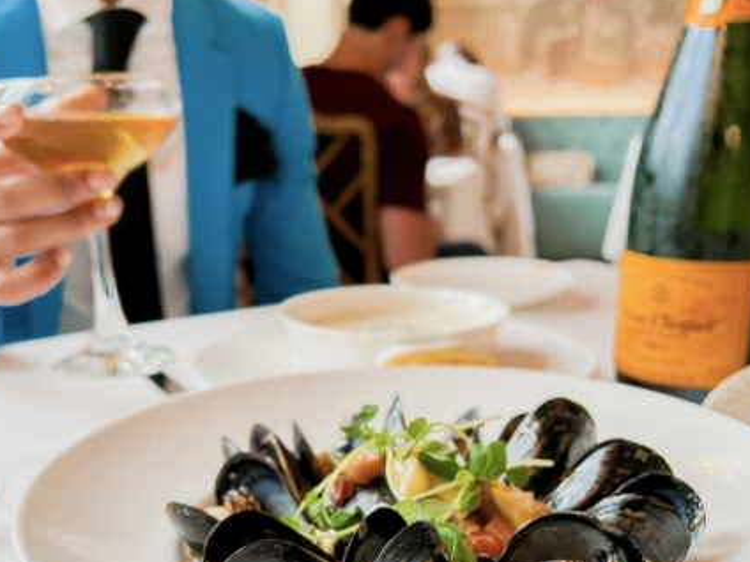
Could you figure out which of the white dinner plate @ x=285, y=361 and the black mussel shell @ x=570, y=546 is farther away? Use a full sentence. Comparing how far the white dinner plate @ x=285, y=361 and the black mussel shell @ x=570, y=546 are from the camera, the farther is the white dinner plate.
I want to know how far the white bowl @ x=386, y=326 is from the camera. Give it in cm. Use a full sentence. The white bowl @ x=386, y=326 has a depth from the camera of 73 cm.
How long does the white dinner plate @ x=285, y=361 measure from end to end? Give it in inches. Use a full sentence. The physical length of the white dinner plate @ x=285, y=361 comes to roughly 9 in.
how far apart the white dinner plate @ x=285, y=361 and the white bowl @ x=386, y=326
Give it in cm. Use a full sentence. Going straight from the white dinner plate @ x=285, y=361 to the white bowl @ x=386, y=326 covers 7 cm.
